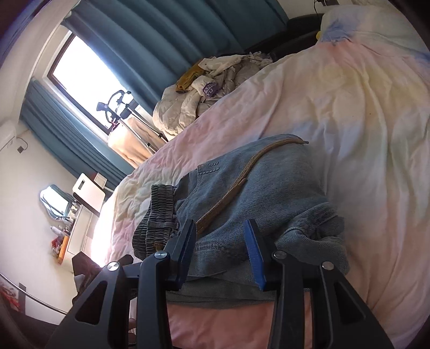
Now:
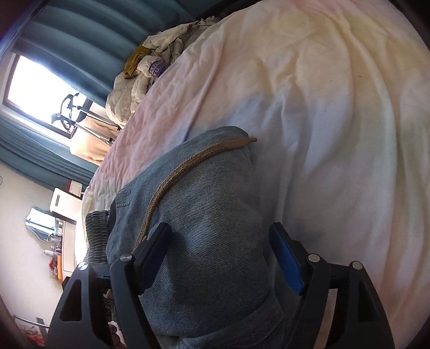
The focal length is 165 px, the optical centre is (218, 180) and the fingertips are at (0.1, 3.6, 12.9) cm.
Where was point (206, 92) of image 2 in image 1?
[272, 114]
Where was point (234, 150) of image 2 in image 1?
[298, 144]
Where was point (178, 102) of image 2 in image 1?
[249, 117]
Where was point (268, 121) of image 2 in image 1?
[316, 136]
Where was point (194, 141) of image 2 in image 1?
[273, 137]
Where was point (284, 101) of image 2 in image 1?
[325, 126]
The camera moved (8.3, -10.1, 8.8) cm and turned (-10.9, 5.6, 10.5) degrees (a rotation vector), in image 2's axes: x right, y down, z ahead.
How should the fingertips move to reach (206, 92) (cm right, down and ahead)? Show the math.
Match in image 1: (272, 114)
Lens distortion: too large to triangulate
Estimated depth ≈ 26.1 cm
Right of the camera ≈ -2.1 cm
Down from the camera ≈ -15.5 cm
Offset = (right, down, depth) - fingertips = (-2.1, -15.5, 26.1) - (0.1, 3.6, 12.9) = (-2.2, -19.1, 13.2) cm
Between the fingers? no
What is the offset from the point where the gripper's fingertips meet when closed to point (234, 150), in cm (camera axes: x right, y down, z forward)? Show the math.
Match in image 1: (298, 144)
Lens distortion: too large to triangulate
Estimated depth ≈ 15.1 cm
Right of the camera = (x - centre x) × depth / focal length = (234 - 218) × 15.1 / 165 = 1.5 cm
Down from the camera = (y - centre y) × depth / focal length = (150 - 180) × 15.1 / 165 = -2.7 cm
Offset = (right, down, depth) - fingertips = (1.5, -2.7, 15.1) - (0.1, 3.6, 12.9) = (1.4, -6.3, 2.2) cm
Between the fingers? no
